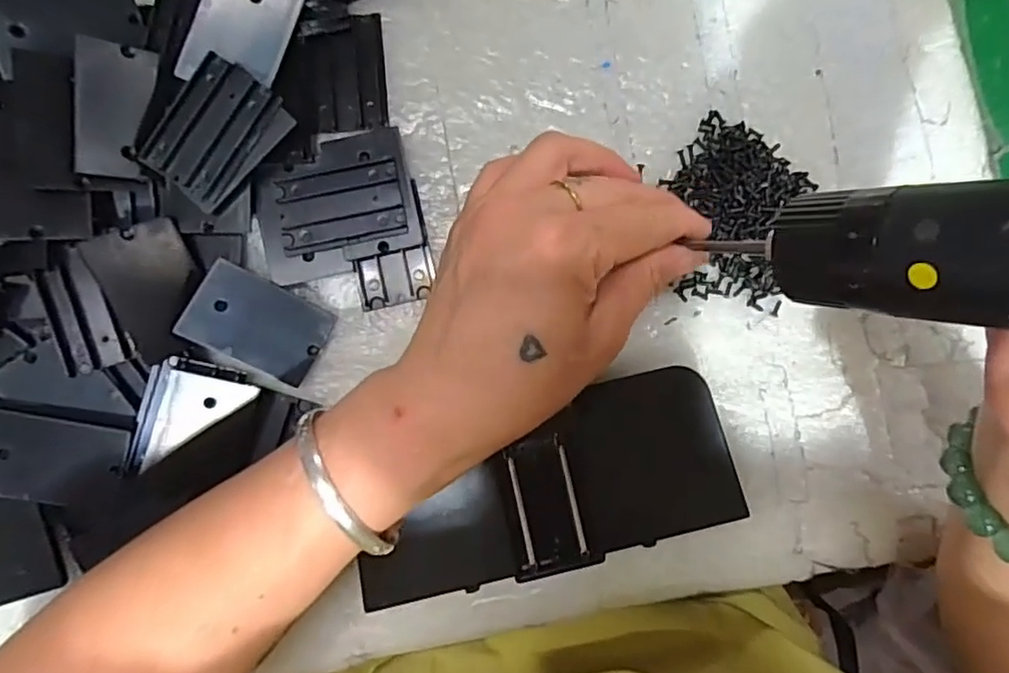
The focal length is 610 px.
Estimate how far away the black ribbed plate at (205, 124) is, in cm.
25.6
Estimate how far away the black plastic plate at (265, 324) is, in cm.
26.6
